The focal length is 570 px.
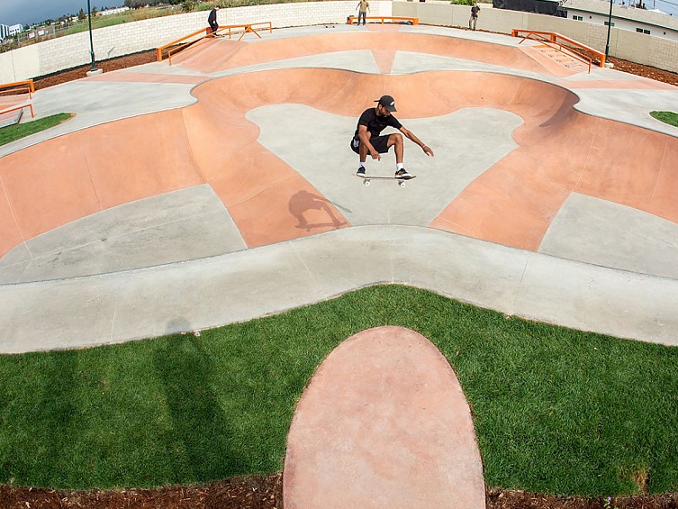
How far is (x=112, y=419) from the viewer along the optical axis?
7729mm

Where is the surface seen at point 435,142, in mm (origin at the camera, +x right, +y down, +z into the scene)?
(3261, -3762, 19077)

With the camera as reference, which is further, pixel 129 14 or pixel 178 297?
pixel 129 14

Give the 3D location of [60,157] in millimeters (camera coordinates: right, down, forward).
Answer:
(-7876, -2775, 16762)

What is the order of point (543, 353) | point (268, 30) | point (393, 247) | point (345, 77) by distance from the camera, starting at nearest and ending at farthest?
1. point (543, 353)
2. point (393, 247)
3. point (345, 77)
4. point (268, 30)

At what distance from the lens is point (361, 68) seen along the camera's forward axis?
24123mm

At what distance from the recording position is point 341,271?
975 cm

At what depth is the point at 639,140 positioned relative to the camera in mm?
16685

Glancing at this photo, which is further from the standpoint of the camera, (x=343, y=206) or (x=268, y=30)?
(x=268, y=30)

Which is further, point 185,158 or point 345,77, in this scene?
point 345,77

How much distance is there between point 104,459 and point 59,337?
7.18ft

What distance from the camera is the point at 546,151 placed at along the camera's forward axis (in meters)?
17.9

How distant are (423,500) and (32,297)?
6859 mm

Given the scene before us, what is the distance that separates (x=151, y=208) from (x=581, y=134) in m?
13.3

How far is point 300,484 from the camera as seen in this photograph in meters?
7.00

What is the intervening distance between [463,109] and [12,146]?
15.4m

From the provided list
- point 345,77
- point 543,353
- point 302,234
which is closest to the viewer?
point 543,353

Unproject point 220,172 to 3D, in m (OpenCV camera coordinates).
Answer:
(-3.69, -2.57, 18.17)

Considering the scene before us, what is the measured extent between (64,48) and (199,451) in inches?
1126

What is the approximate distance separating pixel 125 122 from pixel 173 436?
1290 centimetres

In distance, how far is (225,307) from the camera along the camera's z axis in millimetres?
9023

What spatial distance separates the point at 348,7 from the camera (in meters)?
39.2

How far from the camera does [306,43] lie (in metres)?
29.2
